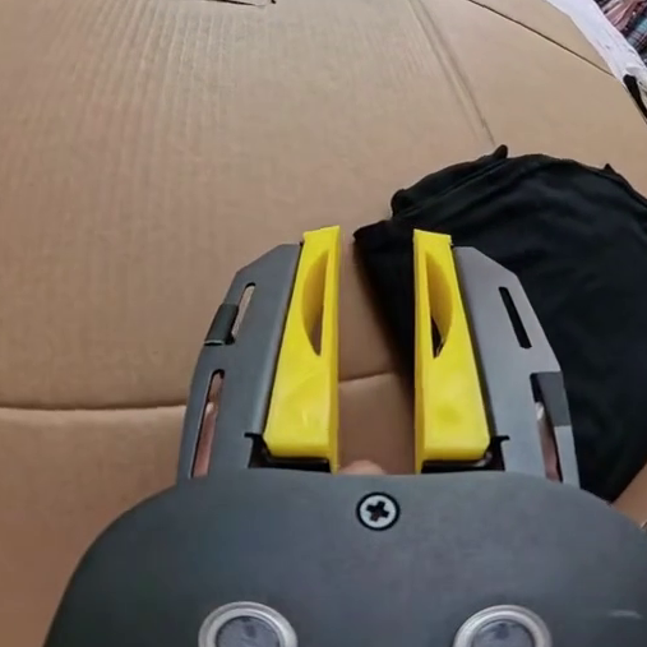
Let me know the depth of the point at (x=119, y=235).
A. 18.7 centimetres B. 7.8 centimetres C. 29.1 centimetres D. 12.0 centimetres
A

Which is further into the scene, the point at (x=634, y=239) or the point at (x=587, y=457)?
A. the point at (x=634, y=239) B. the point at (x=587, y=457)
A

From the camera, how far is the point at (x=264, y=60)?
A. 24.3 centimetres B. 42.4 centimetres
A

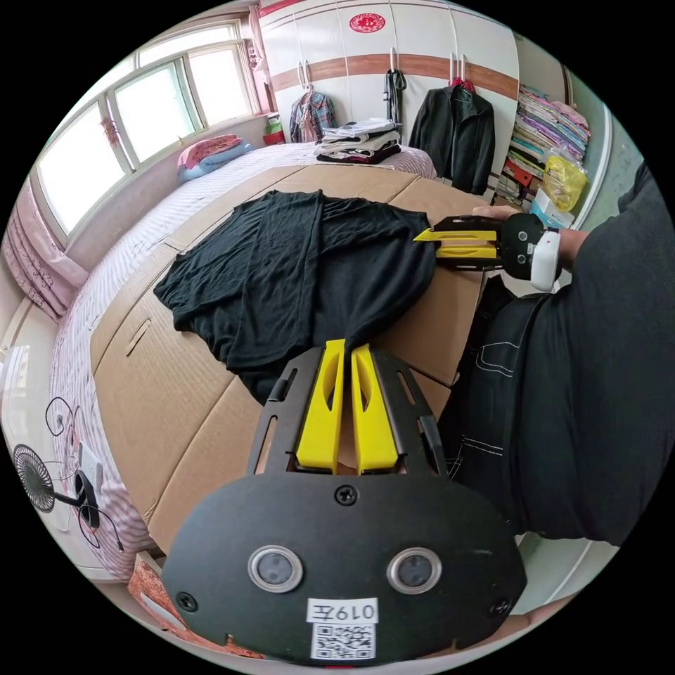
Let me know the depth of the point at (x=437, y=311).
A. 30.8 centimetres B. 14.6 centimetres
A

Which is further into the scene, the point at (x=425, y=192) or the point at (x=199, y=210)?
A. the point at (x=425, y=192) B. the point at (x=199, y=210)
B

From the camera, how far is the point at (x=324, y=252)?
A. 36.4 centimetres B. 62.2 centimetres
A

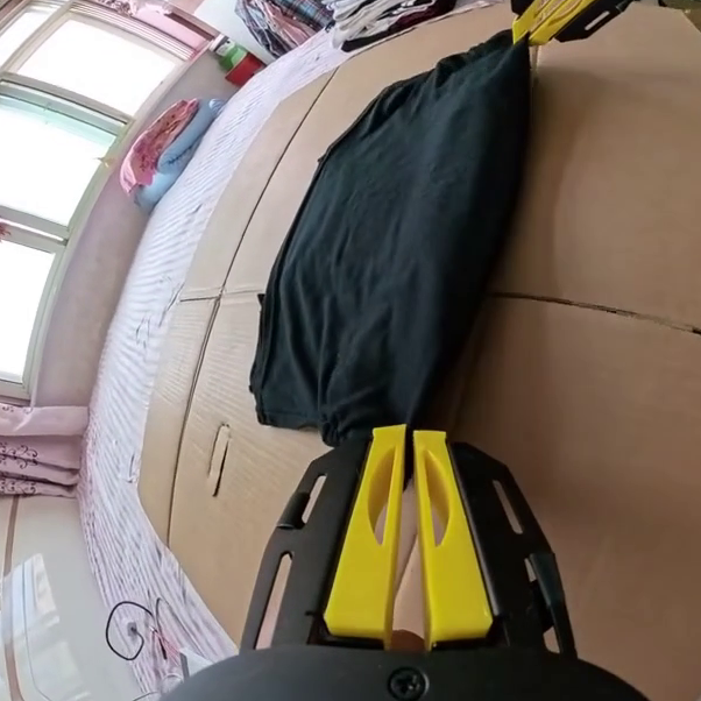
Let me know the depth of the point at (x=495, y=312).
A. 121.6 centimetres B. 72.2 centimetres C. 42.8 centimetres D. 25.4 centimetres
D

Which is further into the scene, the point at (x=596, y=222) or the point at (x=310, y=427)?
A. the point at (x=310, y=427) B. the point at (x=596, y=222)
A

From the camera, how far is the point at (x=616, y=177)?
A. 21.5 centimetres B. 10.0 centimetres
A

